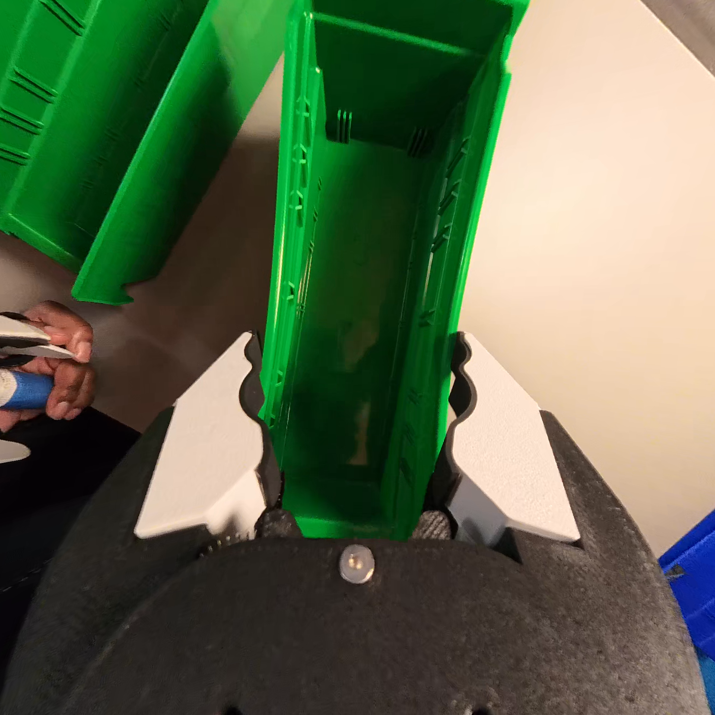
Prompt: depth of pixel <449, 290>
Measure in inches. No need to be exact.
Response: The camera is 6 in from pixel <449, 290>.

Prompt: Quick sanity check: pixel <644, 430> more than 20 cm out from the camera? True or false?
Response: true

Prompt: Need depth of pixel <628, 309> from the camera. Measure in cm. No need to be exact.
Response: Its depth is about 30 cm.

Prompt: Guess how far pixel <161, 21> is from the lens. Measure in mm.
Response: 227 mm from the camera.

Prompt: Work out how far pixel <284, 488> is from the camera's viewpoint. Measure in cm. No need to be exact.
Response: The depth is 21 cm.

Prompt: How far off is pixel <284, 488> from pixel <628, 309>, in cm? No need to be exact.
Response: ~36 cm

